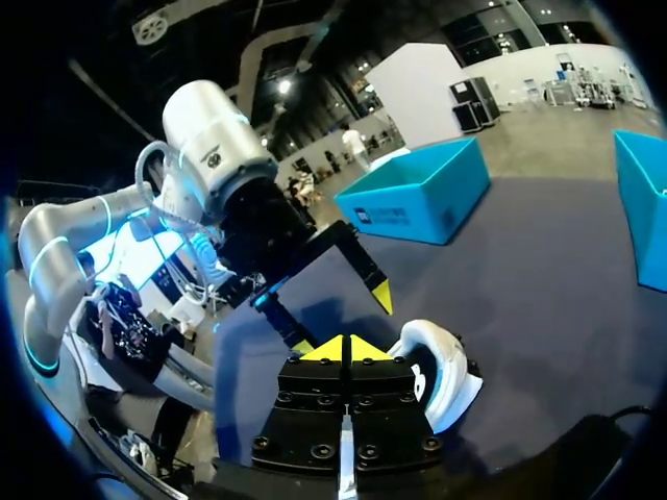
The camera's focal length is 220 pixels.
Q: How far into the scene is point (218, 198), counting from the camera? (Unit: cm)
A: 17.8 centimetres
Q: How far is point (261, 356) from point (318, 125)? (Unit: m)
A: 8.238 metres
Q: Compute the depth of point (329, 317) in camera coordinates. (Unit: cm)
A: 44.5 centimetres
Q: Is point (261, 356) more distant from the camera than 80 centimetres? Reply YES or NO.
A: NO
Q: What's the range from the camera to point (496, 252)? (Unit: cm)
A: 32.5 centimetres
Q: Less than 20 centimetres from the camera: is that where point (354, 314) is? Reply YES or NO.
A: NO
